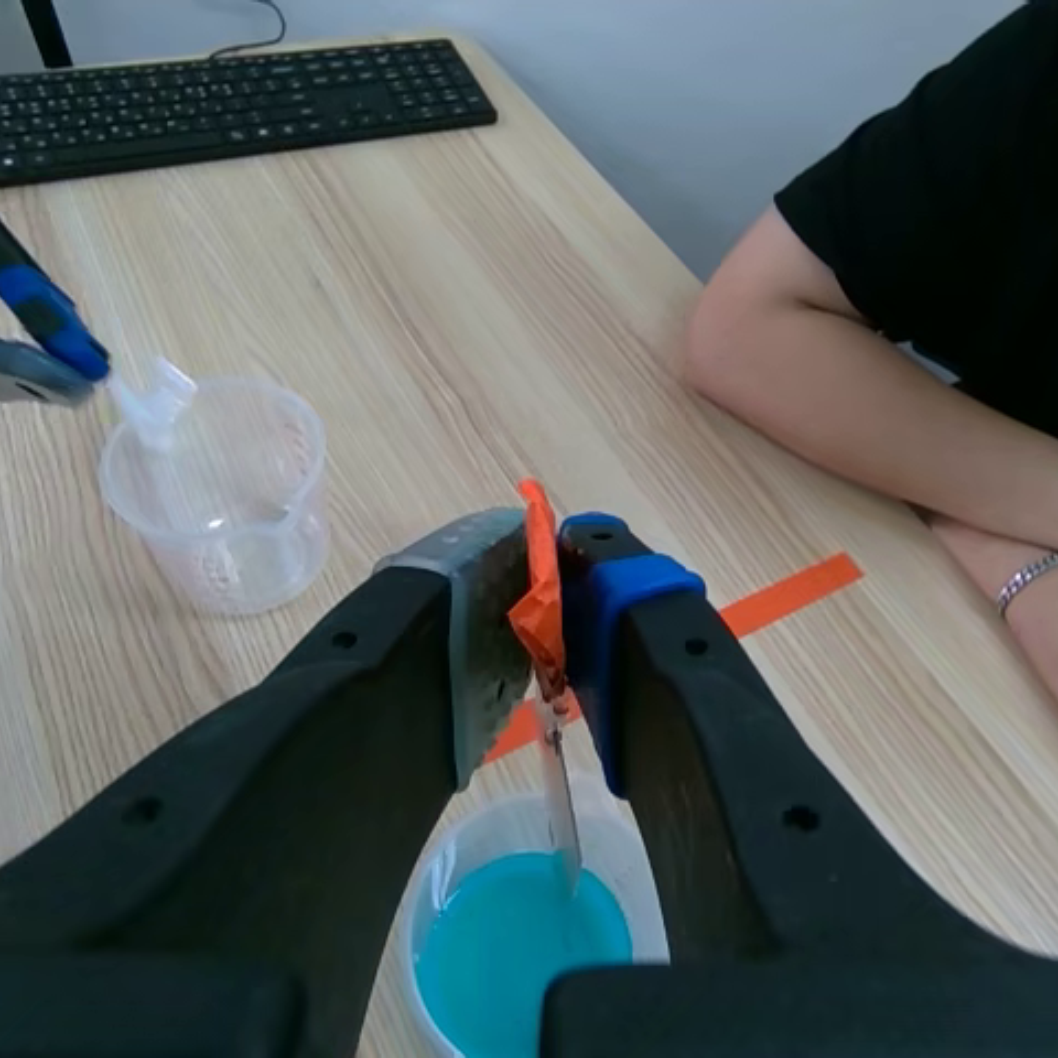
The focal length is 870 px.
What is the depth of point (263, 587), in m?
0.411
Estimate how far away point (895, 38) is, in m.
0.741
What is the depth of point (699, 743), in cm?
7.5
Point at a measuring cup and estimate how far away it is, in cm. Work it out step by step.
Position in the image: (214, 486)
Opposite edges: (213, 380), (213, 609)
Apparent span = 609 - 380 = 229 px
True span ~ 10.9 cm
Distance = focal length * true span / apparent span = 870 * 10.9 / 229 = 41.4 cm
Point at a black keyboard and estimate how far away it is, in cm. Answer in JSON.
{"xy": [113, 120], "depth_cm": 62.8}
